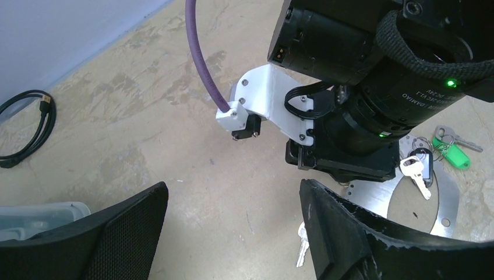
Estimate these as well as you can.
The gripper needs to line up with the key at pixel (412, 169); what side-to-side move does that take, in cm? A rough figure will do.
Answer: 20 cm to the right
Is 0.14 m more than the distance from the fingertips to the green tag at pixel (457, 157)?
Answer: No
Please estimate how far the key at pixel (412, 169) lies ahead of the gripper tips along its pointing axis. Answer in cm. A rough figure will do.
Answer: About 9 cm
